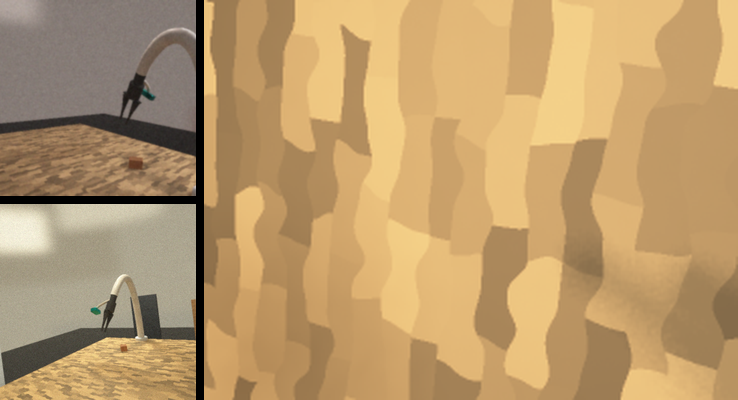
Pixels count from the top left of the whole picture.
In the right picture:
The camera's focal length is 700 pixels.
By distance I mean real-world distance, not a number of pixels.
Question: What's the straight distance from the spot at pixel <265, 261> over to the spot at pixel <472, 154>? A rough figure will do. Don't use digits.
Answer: twelve centimetres

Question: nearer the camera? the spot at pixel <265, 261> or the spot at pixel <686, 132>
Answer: the spot at pixel <686, 132>

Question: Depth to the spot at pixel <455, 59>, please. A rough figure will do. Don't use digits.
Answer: twenty-seven centimetres

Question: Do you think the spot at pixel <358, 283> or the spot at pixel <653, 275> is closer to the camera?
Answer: the spot at pixel <653, 275>

